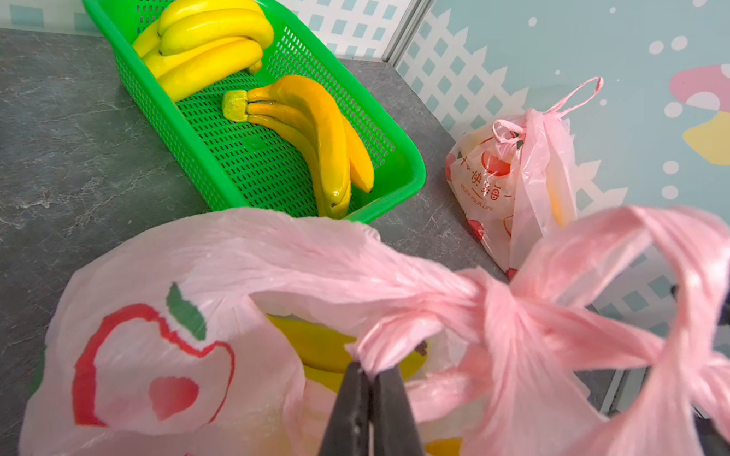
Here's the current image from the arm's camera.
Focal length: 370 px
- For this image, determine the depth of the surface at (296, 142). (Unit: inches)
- 19.3 inches
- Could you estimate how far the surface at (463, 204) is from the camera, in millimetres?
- 586 millimetres
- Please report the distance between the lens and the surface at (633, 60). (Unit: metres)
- 0.570 metres
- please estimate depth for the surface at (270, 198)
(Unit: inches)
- 17.2 inches
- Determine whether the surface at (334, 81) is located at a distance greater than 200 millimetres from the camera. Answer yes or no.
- Yes
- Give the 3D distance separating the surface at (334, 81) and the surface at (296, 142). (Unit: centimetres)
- 10.0 centimetres
